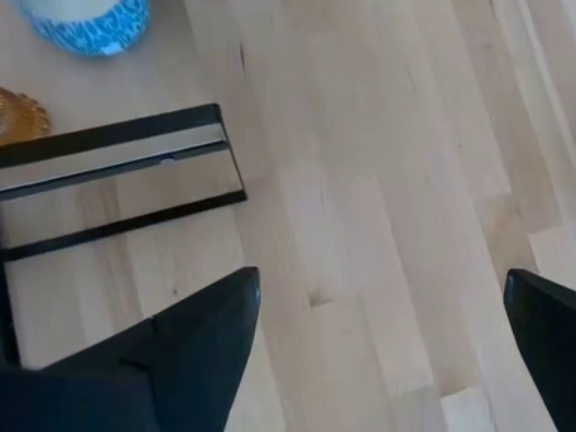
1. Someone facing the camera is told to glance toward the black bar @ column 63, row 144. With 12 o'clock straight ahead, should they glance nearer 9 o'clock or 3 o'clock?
3 o'clock
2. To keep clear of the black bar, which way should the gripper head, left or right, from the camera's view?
right
